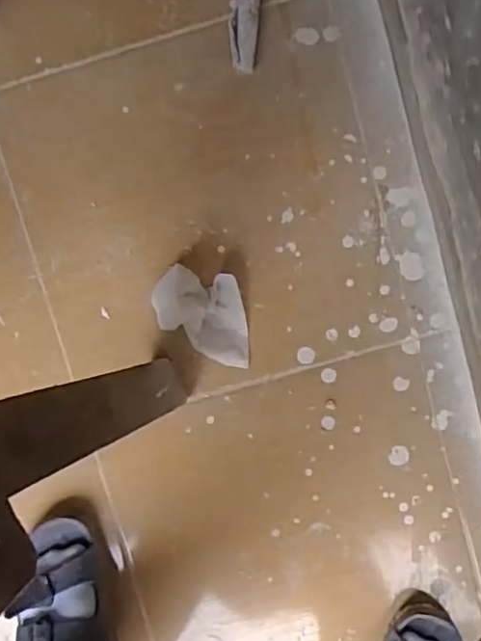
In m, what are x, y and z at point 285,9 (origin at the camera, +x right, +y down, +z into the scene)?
(0.050, -0.340, 0.676)

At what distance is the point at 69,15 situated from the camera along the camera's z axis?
2.244 ft

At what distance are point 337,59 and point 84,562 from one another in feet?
2.12

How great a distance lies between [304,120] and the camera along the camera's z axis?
2.249 feet

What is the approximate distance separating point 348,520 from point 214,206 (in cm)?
40.5

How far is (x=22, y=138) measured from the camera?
2.305 feet

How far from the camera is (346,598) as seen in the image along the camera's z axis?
2.363 ft

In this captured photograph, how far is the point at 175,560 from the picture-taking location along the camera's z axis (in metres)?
0.73

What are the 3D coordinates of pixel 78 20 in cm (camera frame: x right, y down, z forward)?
(-17.9, -33.1, 68.5)

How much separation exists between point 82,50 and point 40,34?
4.9 centimetres

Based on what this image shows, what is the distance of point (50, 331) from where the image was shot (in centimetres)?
71.7

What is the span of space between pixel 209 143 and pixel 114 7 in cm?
17.9

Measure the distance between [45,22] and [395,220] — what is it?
1.473 feet

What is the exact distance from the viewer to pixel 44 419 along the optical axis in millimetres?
409

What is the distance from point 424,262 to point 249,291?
0.20m

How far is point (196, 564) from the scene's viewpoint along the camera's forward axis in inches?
28.83

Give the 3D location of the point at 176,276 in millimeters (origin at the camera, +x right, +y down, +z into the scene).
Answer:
(-70, -49, 669)

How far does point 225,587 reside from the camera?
0.73 meters
